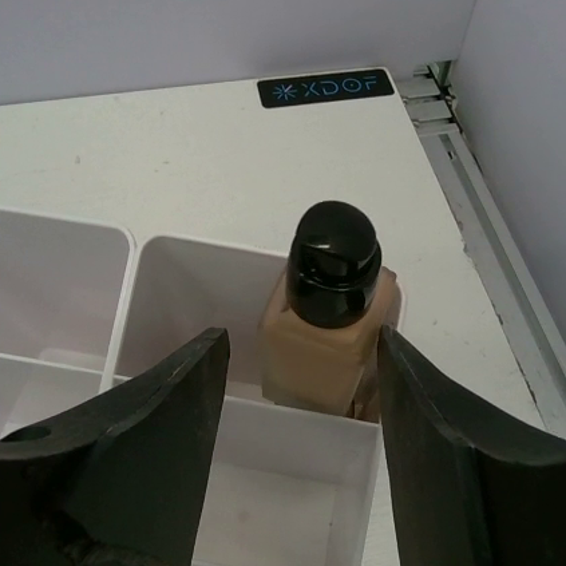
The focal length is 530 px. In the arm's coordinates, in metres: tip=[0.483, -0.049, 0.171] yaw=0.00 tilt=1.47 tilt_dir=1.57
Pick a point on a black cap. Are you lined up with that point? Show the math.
Black cap: at (328, 311)
Going straight down, the gripper lands at: (300, 342)
Offset right in the picture ≈ 0.007 m
Offset up in the picture ≈ -0.002 m
Picture right, in the arm's axes = (cos(yaw), sin(yaw)) = (cos(0.00), sin(0.00)) = (1.000, 0.000)
Picture up, in the arm's axes = (-sin(yaw), cos(yaw)) = (0.000, 1.000)
Move = offset right · picture right + offset up · picture up = 0.007 · (1.000, 0.000) + (-0.002) · (0.000, 1.000) = (0.007, -0.002) m
New position = tip + move = (0.483, -0.049) + (0.007, -0.002) = (0.490, -0.051) m
Length of the move = √(0.007² + (-0.002)²) = 0.007 m
Lined up (within 0.02 m)? 0.007 < 0.02, so yes
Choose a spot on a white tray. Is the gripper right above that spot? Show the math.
White tray: at (15, 343)
Going straight down, the gripper lands at: (300, 342)
Offset right in the picture ≈ -0.153 m
Offset up in the picture ≈ 0.056 m
Picture right, in the arm's axes = (cos(yaw), sin(yaw)) = (cos(0.00), sin(0.00)) = (1.000, 0.000)
Picture up, in the arm's axes = (-sin(yaw), cos(yaw)) = (0.000, 1.000)
Move = offset right · picture right + offset up · picture up = -0.153 · (1.000, 0.000) + 0.056 · (0.000, 1.000) = (-0.153, 0.056) m
New position = tip + move = (0.483, -0.049) + (-0.153, 0.056) = (0.330, 0.007) m
Length of the move = √((-0.153)² + 0.056²) = 0.163 m
Lined up (within 0.02 m)? 0.163 ≥ 0.02, so no
